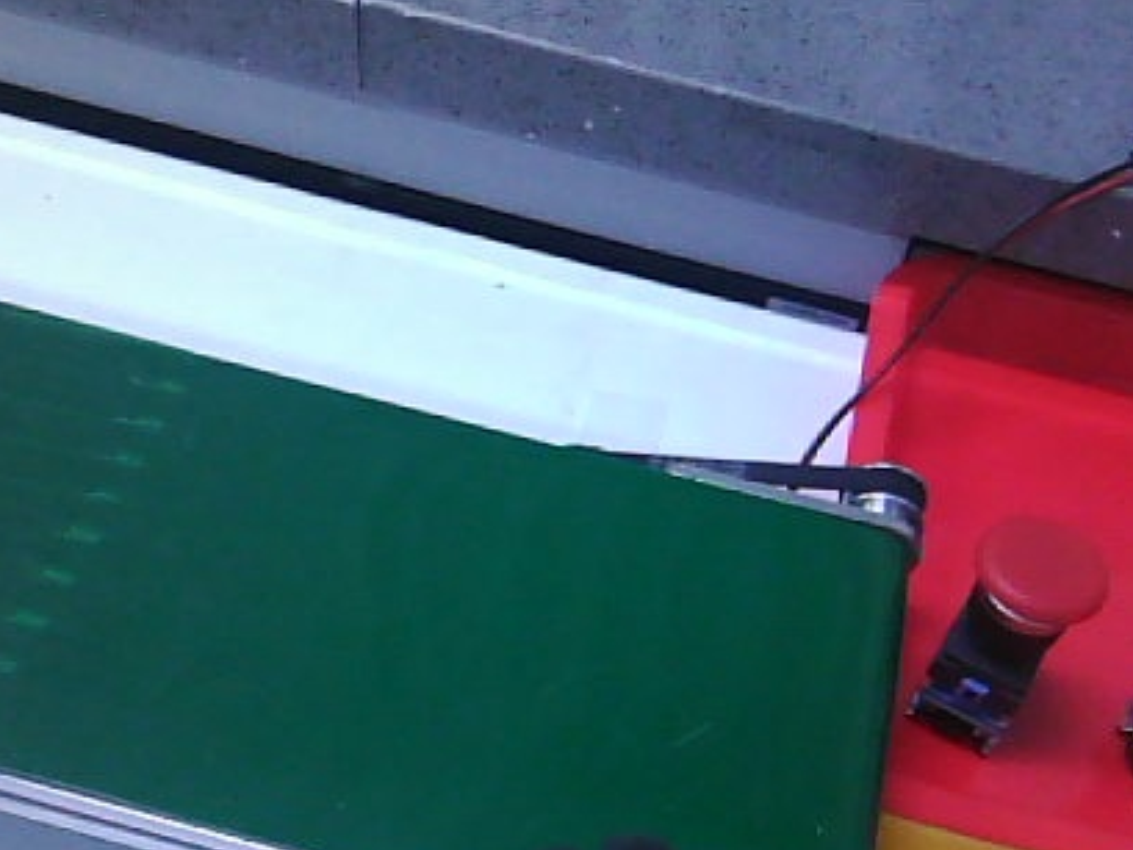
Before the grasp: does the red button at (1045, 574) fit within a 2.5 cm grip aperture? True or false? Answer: false
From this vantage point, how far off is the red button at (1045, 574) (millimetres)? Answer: around 389 mm
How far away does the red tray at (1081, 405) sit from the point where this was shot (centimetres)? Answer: around 54.2 cm
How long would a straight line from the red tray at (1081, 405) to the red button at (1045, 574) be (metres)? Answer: around 0.180 m
